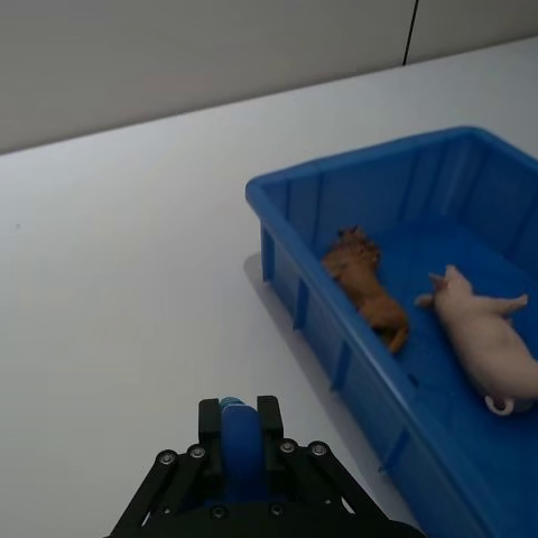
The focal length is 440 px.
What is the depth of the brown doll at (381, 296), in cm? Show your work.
True span: about 7.3 cm
Opposite edges: (337, 240), (409, 333)
Apparent span = sqrt((409 - 337)^2 + (333 - 240)^2) = 118 px
Depth = focal length * true span / apparent span = 440 * 7.3 / 118 = 27.2 cm
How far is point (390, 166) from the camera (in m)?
0.289
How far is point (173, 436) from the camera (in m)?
0.229
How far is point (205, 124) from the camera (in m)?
0.479
